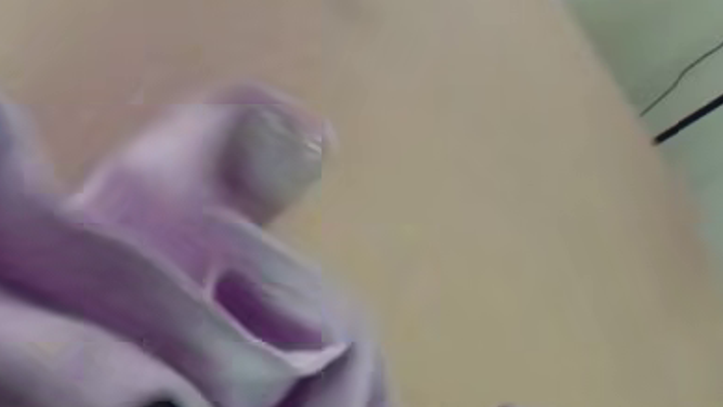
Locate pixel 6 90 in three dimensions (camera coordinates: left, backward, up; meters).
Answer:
(0.139, -0.224, 0.047)

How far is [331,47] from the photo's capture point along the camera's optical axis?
0.349m

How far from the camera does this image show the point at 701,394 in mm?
429

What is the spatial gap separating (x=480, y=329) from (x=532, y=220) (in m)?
0.100

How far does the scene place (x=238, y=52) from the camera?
12.06 inches

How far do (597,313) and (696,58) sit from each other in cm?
143.6

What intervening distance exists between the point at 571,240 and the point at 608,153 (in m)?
0.132

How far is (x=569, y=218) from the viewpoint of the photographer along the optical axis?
41.3 centimetres

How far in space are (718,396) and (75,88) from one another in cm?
49.8

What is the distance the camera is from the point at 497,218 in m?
0.364

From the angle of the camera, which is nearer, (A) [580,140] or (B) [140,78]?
(B) [140,78]

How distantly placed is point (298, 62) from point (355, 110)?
0.039 meters

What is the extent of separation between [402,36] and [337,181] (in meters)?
0.138

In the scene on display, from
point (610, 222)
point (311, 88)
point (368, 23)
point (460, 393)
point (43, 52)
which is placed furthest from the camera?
point (610, 222)

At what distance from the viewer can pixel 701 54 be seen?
1.509 meters

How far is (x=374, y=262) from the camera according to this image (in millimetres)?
293

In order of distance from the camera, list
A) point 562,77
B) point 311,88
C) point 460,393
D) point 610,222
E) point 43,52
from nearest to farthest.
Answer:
point 43,52 → point 460,393 → point 311,88 → point 610,222 → point 562,77

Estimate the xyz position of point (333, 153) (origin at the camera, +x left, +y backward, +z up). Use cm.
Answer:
(1.3, -31.1, 2.4)

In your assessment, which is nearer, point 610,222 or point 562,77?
point 610,222

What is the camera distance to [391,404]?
26.1cm

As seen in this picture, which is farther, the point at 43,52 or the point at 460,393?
the point at 460,393

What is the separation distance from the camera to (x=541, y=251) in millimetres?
375

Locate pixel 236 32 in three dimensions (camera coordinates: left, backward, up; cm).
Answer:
(6.2, -31.3, 8.7)
